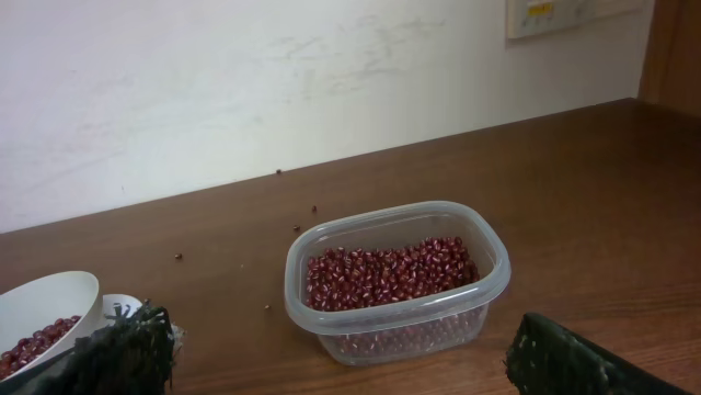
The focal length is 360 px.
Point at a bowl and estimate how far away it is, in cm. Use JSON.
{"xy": [390, 333], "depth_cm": 24.1}
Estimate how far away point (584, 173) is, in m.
0.450
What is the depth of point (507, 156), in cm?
52.6
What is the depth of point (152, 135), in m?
0.580
